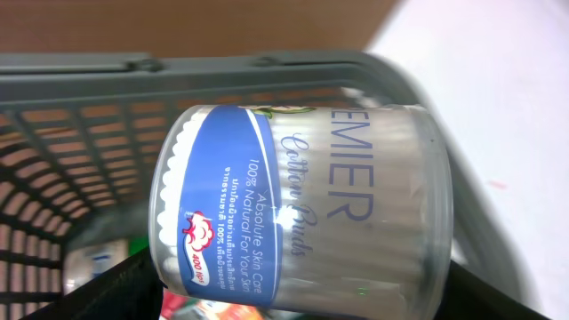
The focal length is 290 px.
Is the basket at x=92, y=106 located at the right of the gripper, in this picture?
nope
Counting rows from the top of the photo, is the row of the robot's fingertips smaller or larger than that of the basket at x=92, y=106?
The row number is larger for the robot's fingertips.
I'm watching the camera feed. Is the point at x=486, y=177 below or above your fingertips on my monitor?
The point at x=486, y=177 appears above the fingertips in the photo.
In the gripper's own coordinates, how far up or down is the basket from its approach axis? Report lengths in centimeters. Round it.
The basket is 1 cm up.
